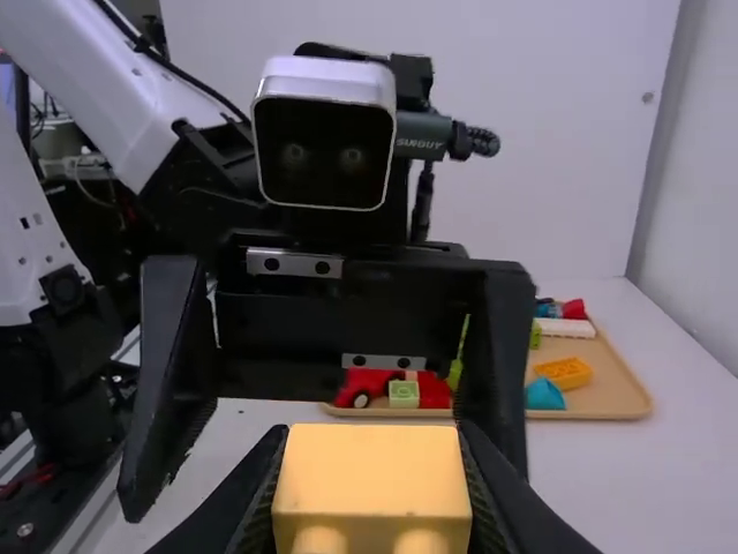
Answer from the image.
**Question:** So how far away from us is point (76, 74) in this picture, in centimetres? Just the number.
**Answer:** 23.7

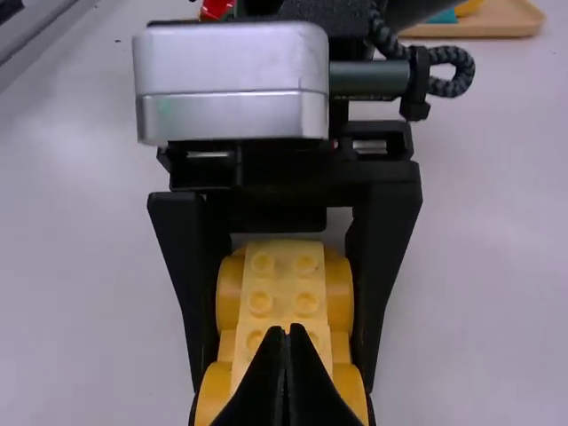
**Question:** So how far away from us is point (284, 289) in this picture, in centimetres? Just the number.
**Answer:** 12.8

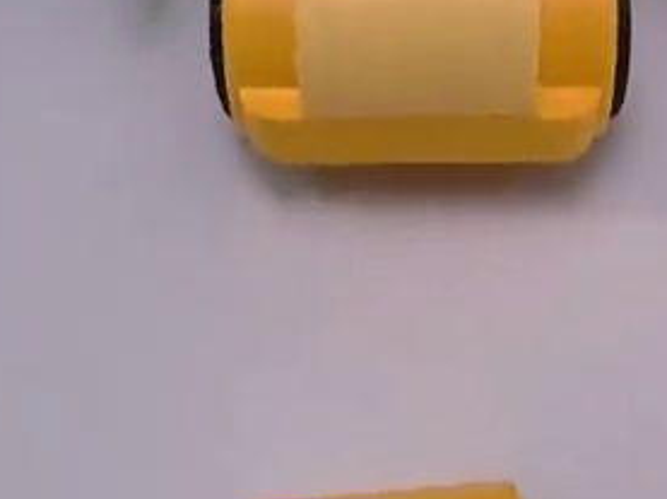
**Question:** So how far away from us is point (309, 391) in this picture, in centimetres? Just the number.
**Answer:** 12.8

